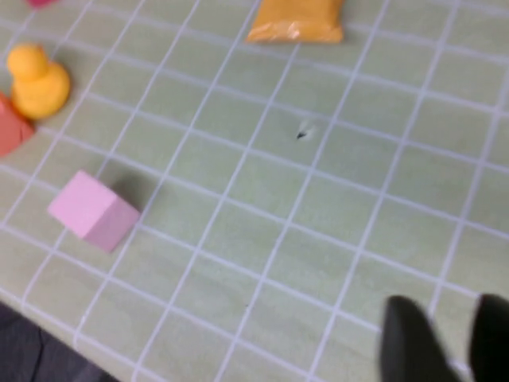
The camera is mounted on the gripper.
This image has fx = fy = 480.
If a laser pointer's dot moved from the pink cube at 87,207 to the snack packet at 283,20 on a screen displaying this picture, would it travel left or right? right
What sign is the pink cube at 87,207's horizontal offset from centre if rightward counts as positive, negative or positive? negative
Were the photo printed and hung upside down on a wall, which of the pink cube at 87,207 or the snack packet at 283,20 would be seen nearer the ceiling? the pink cube
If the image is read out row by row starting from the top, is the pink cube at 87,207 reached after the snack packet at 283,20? yes
